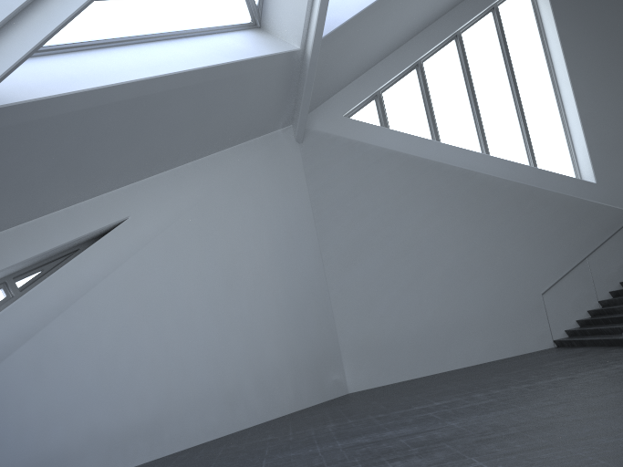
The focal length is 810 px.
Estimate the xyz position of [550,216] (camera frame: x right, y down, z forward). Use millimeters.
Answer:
(5808, -412, 19688)

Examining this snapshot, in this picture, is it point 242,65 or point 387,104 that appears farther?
point 387,104

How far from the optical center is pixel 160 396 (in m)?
12.1

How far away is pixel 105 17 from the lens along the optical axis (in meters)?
12.0

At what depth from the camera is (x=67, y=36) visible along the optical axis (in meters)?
11.5

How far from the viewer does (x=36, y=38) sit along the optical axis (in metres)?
8.82

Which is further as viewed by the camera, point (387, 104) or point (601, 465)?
point (387, 104)

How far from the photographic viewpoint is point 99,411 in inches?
433

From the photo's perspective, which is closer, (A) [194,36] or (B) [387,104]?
(A) [194,36]

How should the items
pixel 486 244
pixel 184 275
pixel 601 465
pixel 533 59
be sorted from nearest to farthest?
pixel 601 465 < pixel 184 275 < pixel 486 244 < pixel 533 59

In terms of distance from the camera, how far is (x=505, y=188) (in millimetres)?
19449

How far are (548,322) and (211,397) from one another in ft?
30.7

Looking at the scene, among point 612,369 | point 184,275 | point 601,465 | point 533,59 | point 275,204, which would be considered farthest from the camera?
point 533,59

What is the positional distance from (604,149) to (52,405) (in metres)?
15.5

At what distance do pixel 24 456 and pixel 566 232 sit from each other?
14177 mm

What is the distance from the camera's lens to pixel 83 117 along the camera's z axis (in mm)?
10938

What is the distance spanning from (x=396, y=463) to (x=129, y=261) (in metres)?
6.28

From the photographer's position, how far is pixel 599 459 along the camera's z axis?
578cm

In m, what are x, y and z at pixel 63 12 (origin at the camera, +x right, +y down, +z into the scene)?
(-2.78, -2.48, 9.01)

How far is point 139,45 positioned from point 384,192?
738 cm

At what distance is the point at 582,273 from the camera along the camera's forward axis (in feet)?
64.6

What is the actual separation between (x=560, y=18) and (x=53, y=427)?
16540 millimetres

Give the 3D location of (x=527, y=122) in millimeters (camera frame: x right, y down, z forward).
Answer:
(5551, -2847, 20755)
